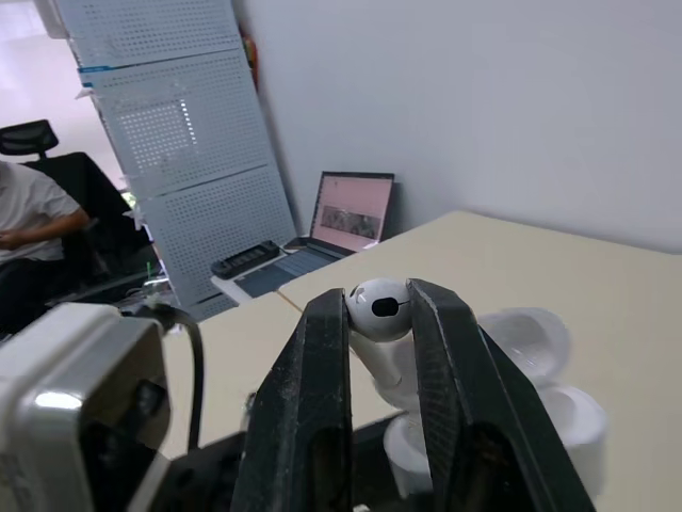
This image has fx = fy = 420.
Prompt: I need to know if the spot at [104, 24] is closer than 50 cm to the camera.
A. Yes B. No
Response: B

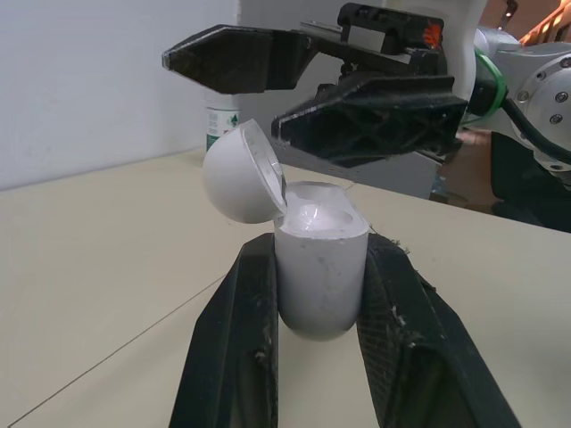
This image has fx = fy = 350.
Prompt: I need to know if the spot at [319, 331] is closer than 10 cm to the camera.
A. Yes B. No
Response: A

